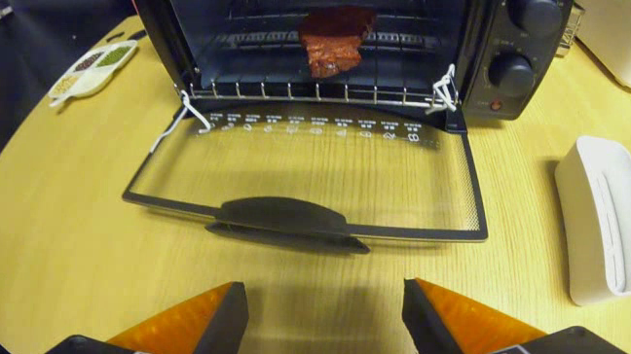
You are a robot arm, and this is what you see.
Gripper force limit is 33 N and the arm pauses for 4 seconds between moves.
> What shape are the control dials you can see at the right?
Round.
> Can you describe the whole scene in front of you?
A black toaster oven stands on a pale wooden-looking table with its glass door folded down, and a reddish-brown piece of what looks like food sits on the rack inside. A white dish with several compartments is at the upper left, and a white object with a slot in its top is at the right. My two black and orange gripper fingers show at the bottom of the view.
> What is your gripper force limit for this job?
33 N.
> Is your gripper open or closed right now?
It's open.
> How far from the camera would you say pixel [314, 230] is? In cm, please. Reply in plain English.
The depth at pixel [314, 230] is 18.5 centimetres.
